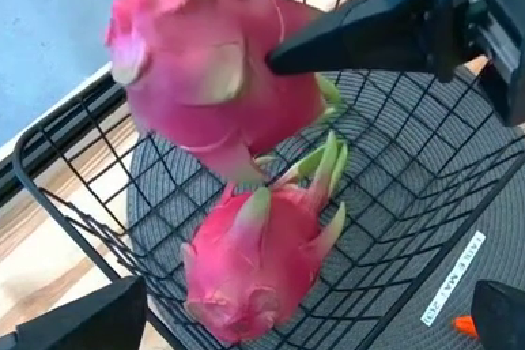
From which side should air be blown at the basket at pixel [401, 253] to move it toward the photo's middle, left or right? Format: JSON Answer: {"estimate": "right"}
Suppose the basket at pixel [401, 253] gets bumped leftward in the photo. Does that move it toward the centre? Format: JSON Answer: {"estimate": "yes"}
